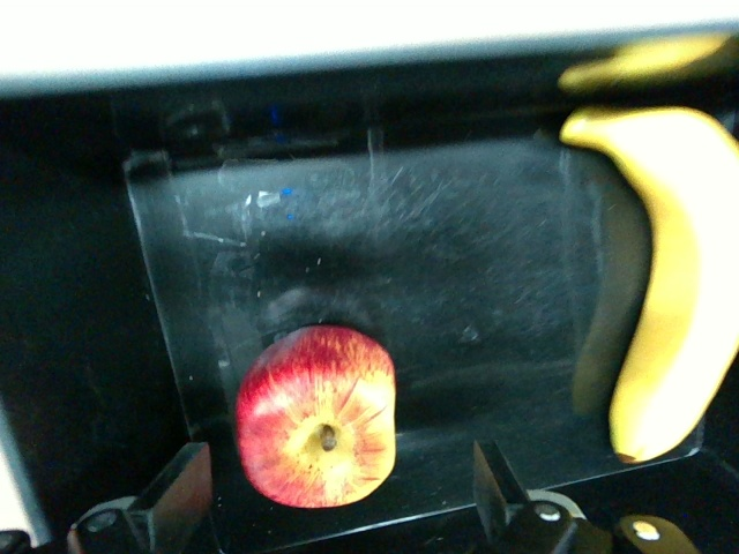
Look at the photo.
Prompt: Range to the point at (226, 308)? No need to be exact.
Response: 22 centimetres

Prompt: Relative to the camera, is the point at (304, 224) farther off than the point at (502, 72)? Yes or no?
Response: yes

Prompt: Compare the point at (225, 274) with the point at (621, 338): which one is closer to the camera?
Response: the point at (225, 274)

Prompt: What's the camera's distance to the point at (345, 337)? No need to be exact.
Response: 20 centimetres

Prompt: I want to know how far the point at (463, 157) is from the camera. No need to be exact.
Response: 22 centimetres

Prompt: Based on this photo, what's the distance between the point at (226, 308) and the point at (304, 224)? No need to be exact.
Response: 6 centimetres

